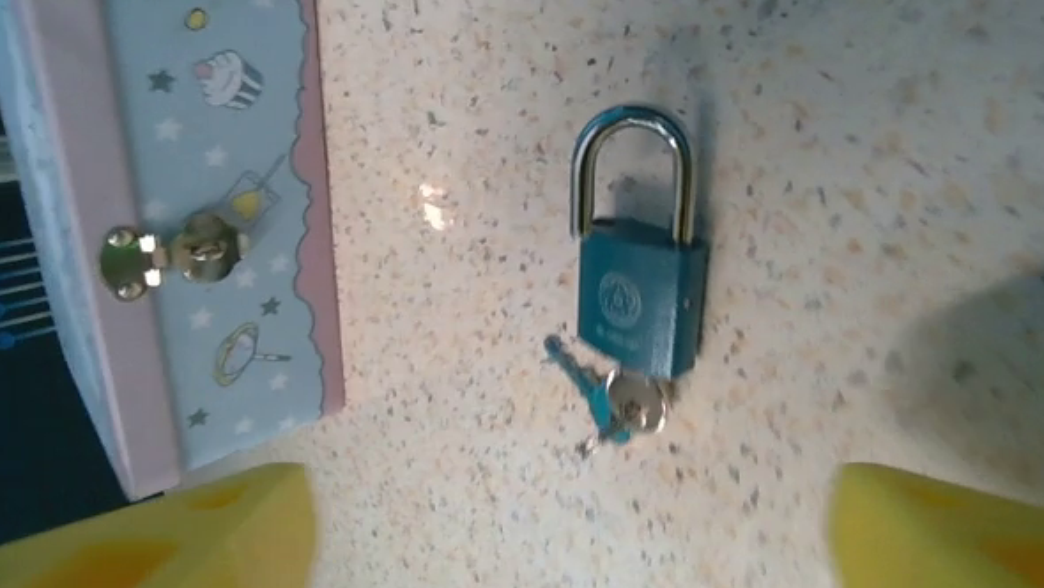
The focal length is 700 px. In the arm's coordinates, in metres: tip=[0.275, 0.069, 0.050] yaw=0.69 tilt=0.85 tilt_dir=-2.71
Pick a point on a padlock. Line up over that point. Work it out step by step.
Padlock: pixel (643, 270)
Spot straight below the gripper: (753, 393)
Offset right in the image ≈ -0.016 m
Offset up in the image ≈ 0.021 m
Image right, in the arm's axes = (cos(yaw), sin(yaw)) = (cos(0.69), sin(0.69)) = (0.771, 0.637)
Image up, in the arm's axes = (-sin(yaw), cos(yaw)) = (-0.637, 0.771)
Move = offset right × image right + offset up × image up = -0.016 × (0.771, 0.637) + 0.021 × (-0.637, 0.771) = (-0.026, 0.006) m
Target = tip + move = (0.275, 0.069) + (-0.026, 0.006) = (0.249, 0.075) m
Length of the move = √((-0.026)² + 0.006²) = 0.027 m
Already lined up (within 0.02 m)? 0.027 ≥ 0.02, so no
